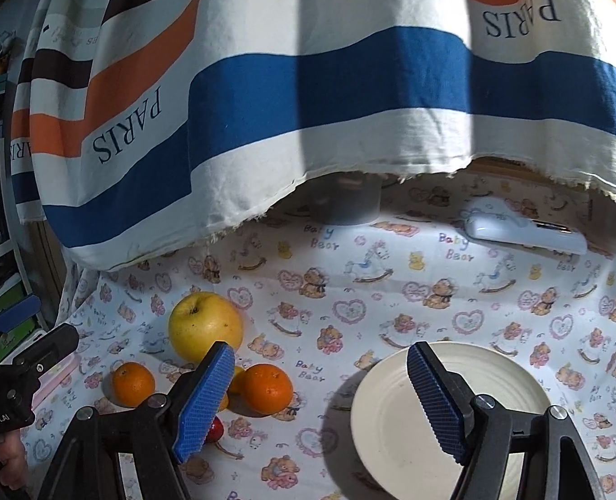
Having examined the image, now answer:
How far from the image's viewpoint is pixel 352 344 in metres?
0.30

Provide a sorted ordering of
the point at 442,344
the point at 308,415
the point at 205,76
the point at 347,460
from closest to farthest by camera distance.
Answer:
1. the point at 205,76
2. the point at 347,460
3. the point at 308,415
4. the point at 442,344

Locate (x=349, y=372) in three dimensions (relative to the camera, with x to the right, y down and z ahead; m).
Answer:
(0.043, 0.130, 0.273)

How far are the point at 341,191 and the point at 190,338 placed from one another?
0.21 m

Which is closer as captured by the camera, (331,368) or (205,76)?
(205,76)

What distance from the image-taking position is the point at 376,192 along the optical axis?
0.28 metres

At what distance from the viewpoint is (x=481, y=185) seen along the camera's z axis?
0.31 metres

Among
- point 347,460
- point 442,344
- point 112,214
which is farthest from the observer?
point 112,214

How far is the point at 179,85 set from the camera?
7.99 inches

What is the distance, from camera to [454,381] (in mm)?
76

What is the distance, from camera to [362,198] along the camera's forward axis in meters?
0.27

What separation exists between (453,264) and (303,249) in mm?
148

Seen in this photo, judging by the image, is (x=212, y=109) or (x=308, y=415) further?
(x=308, y=415)

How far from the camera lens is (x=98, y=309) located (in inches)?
15.24

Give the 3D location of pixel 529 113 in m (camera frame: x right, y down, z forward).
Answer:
(0.214, -0.143, 0.183)

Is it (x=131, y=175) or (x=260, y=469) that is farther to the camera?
(x=131, y=175)

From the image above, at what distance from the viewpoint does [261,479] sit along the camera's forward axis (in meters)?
0.16

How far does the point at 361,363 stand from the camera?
11.11 inches

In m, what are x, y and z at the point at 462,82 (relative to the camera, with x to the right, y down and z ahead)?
(0.113, -0.129, 0.156)

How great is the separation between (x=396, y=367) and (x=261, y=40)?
30.9 centimetres

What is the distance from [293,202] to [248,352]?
7.21 inches

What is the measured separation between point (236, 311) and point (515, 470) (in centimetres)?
32.6

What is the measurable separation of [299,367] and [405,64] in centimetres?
29.8
